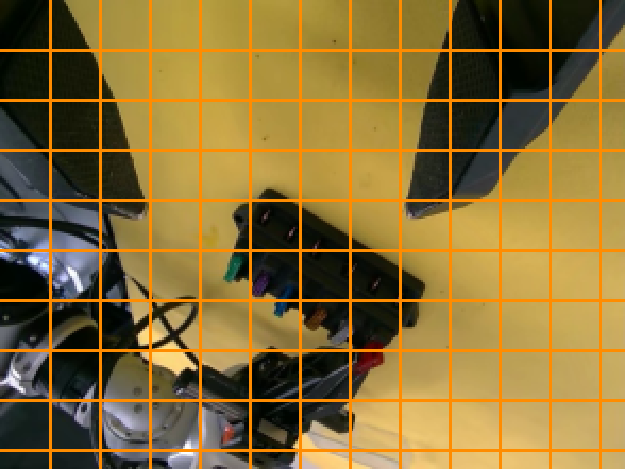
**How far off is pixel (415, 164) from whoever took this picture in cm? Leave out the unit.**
9.4

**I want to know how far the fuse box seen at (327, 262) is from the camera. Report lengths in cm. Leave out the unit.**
18.7

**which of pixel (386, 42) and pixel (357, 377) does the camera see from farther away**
pixel (357, 377)

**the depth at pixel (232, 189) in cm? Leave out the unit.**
21.3

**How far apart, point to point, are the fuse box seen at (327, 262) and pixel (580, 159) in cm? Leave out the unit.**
10.9

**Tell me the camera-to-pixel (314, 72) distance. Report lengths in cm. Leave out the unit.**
14.6

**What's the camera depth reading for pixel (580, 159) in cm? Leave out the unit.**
12.9

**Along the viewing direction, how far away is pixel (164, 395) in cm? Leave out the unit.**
27.6

